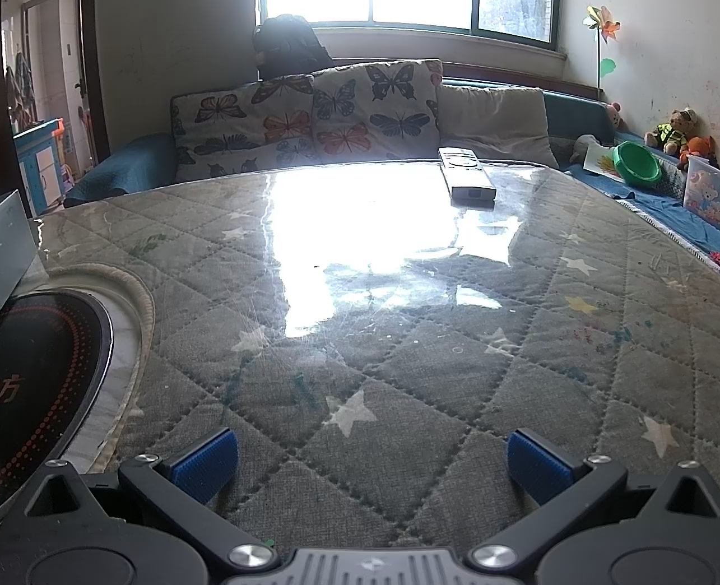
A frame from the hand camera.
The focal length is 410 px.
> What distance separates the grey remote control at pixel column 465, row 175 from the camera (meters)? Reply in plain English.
The grey remote control at pixel column 465, row 175 sits 0.415m from the camera.
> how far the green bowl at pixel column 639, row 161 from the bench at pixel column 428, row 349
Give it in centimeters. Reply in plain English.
The distance of the green bowl at pixel column 639, row 161 from the bench at pixel column 428, row 349 is about 204.4cm.
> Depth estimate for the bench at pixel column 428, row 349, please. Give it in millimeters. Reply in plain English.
The bench at pixel column 428, row 349 is at a depth of 203mm.
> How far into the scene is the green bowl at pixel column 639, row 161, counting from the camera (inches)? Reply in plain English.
The distance from the camera to the green bowl at pixel column 639, row 161 is 63.7in.
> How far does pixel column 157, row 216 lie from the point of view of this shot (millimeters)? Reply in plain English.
The depth of pixel column 157, row 216 is 380mm.
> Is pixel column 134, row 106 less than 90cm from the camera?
No.
